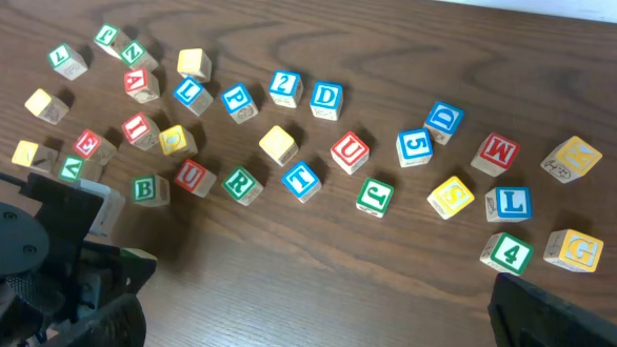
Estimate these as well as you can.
* **end effector lateral offset to the yellow-faced cube at pixel (451, 196):** Right: 141 mm.
